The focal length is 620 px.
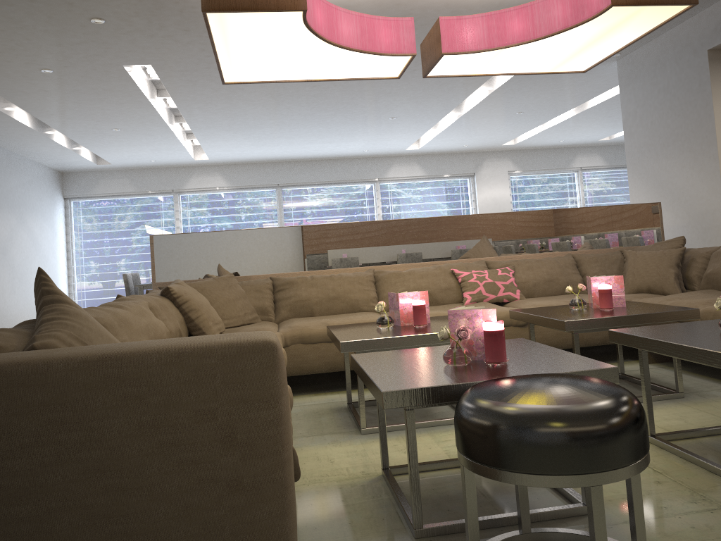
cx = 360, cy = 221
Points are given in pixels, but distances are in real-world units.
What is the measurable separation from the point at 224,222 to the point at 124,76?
545 cm

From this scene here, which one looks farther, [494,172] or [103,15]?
[494,172]

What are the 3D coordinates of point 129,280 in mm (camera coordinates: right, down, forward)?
(-2515, 636, 6770)

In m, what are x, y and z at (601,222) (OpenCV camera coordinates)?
(1.81, 0.01, 4.68)

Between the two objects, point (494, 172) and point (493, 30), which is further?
point (494, 172)

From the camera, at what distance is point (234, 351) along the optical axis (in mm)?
1154

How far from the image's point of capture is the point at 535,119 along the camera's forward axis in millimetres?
8759

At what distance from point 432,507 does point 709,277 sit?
269 centimetres

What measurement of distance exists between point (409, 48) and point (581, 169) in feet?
29.5

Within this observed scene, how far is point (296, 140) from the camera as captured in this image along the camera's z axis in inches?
356

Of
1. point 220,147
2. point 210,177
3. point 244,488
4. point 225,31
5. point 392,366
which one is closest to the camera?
point 244,488

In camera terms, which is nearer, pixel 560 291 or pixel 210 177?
pixel 560 291

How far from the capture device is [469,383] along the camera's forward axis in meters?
1.64

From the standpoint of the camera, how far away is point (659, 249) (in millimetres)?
4106

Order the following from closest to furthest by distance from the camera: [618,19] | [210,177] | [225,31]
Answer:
[225,31], [618,19], [210,177]

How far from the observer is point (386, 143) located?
9.79m

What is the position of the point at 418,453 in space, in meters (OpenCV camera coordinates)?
(0.22, 0.88, 2.37)

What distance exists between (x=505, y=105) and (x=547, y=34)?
14.4 ft

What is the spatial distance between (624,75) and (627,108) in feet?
1.03

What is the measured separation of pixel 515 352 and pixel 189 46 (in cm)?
384

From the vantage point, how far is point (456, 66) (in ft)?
12.8

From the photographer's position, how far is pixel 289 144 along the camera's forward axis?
9259 mm

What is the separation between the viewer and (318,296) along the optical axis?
399 centimetres
